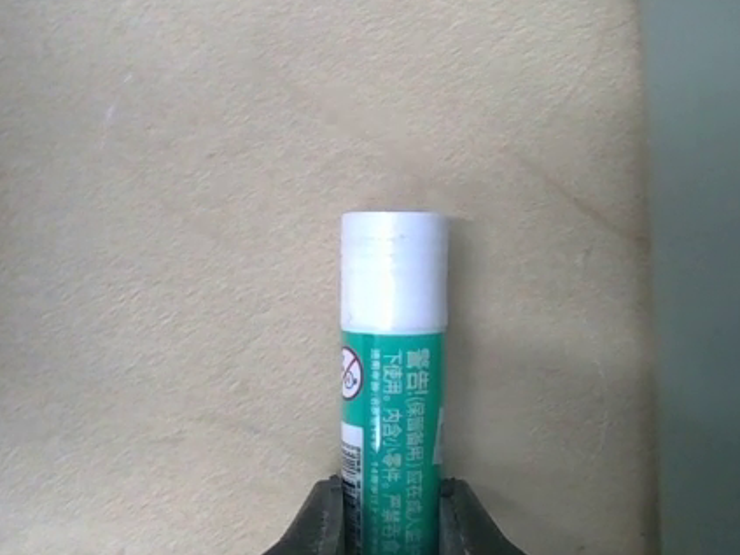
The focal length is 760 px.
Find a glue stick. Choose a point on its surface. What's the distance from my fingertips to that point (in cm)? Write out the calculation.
Where the fingertips would meet: pixel (396, 480), depth ≈ 14.8 cm
Glue stick: pixel (394, 242), depth ≈ 13.0 cm
Forward = object depth - fingertip depth = 13.0 - 14.8 = -1.8 cm
Right of the fingertips ≈ 0.0 cm
Down from the fingertips ≈ -4.4 cm
Distance = sqrt(forward^2 + right^2 + down^2) = sqrt((-1.8)^2 + 0.0^2 + (-4.4)^2) = 4.8 cm
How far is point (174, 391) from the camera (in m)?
0.146
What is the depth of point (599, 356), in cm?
16.2
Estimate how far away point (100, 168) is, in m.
0.138
